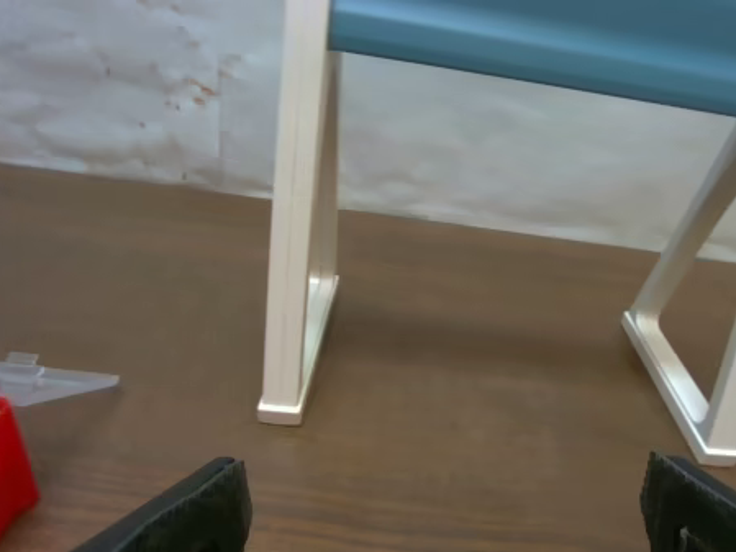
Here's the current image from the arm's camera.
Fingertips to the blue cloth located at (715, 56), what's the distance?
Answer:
The gap from the gripper tips to the blue cloth located at (715, 56) is around 292mm.
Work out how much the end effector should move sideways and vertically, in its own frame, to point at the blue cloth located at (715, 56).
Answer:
The alignment correction needed for the blue cloth located at (715, 56) in the gripper's frame is 140mm to the right and 55mm up.
